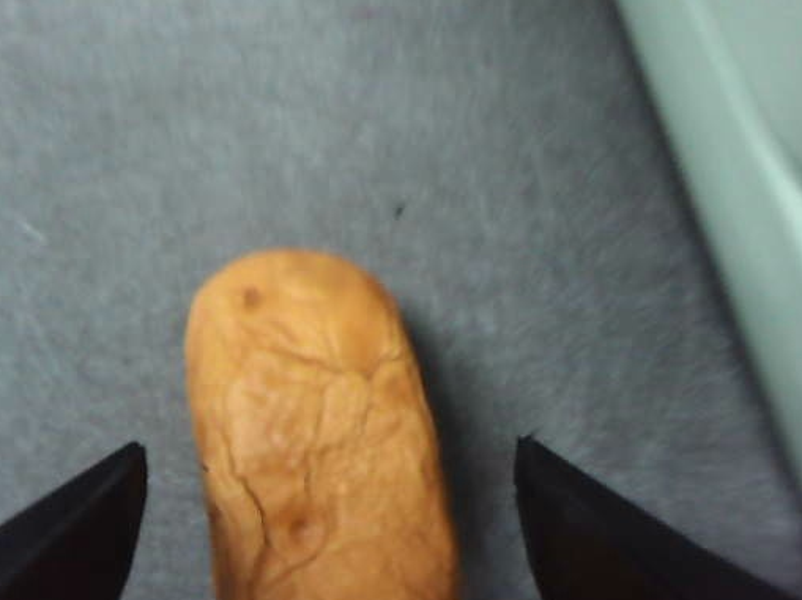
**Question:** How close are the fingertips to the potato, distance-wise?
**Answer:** The potato sits 0.2 in from the gripper's fingertips.

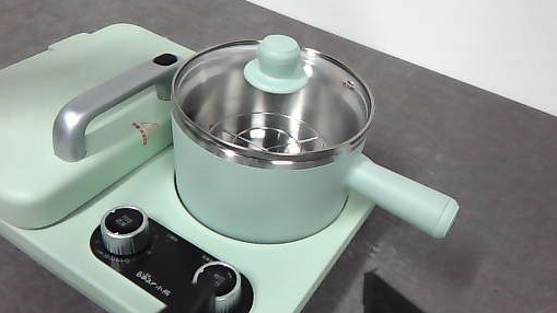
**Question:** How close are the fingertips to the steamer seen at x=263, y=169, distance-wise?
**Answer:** The steamer seen at x=263, y=169 sits 8.4 in from the gripper's fingertips.

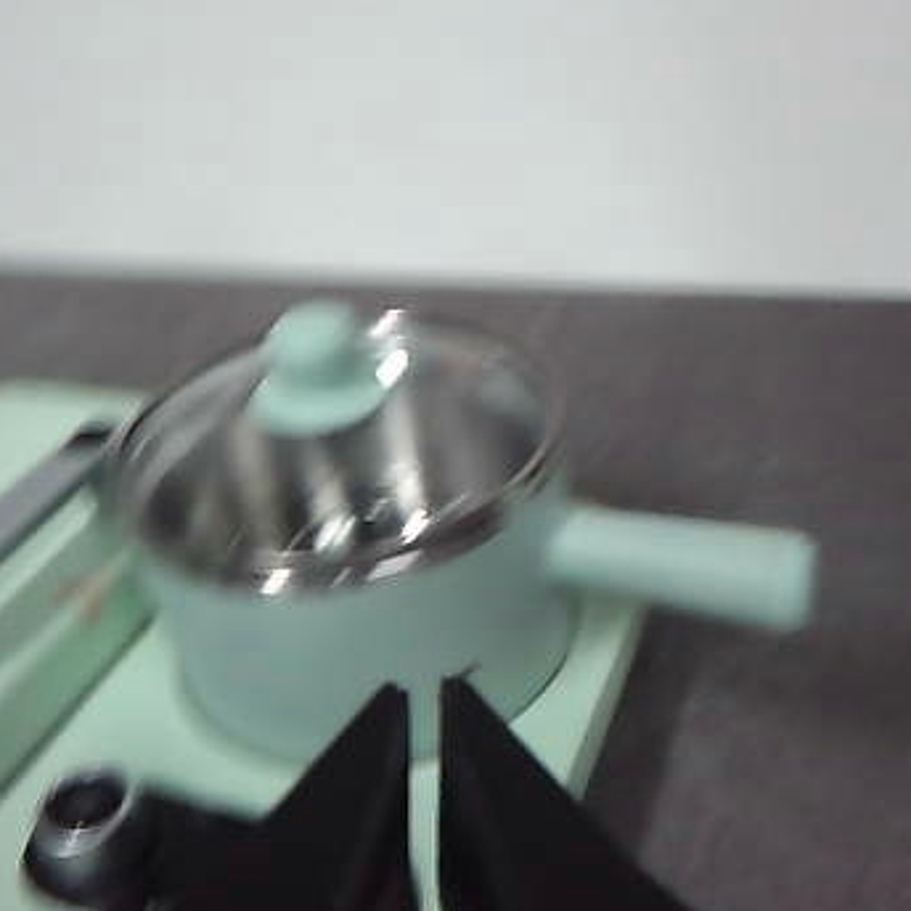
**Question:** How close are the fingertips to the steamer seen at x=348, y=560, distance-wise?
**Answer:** The steamer seen at x=348, y=560 sits 9.1 in from the gripper's fingertips.

